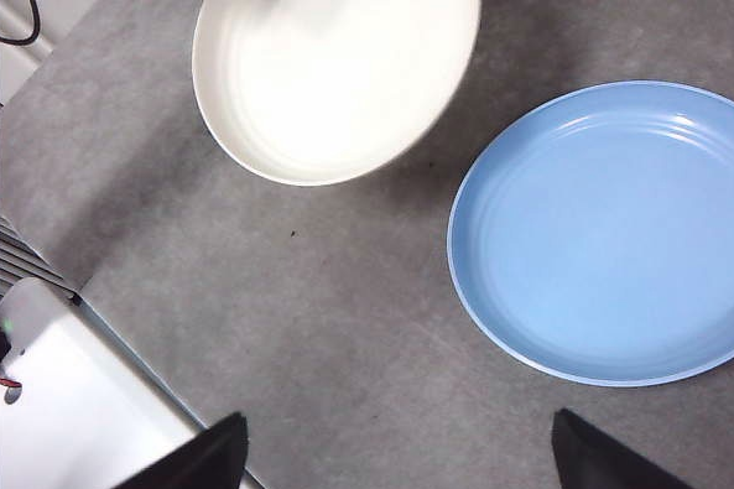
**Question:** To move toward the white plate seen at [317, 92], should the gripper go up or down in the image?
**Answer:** up

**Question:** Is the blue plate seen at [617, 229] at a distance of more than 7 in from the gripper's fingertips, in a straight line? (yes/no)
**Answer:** yes

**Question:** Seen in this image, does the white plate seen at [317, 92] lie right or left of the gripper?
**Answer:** left

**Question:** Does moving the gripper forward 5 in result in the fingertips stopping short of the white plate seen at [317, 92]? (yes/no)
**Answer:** yes

